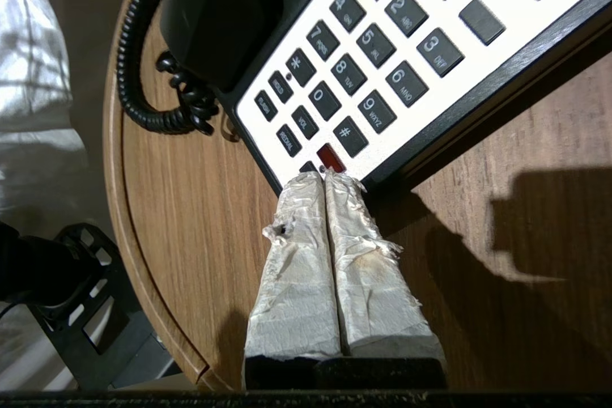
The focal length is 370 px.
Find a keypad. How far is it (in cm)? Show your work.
Position in the image: (350, 77)
Opposite edges: (338, 60), (358, 87)
Size in pixels = sqrt((358 - 338)^2 + (87 - 60)^2) = 34 px
True size ≈ 1.4 cm
Distance = focal length * true size / size in pixels = 370 * 1.4 / 34 = 15.2 cm
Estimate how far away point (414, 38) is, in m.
0.13
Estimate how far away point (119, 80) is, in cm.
29.0
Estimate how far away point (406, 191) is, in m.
0.18
